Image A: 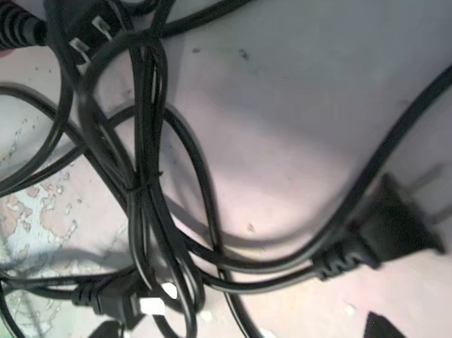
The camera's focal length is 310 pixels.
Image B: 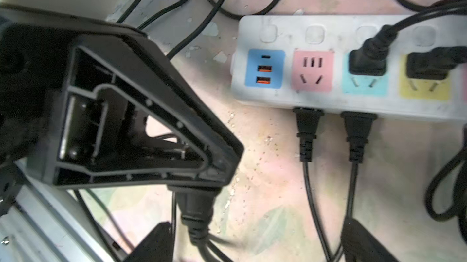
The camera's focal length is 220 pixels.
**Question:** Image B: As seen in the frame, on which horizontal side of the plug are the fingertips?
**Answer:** left

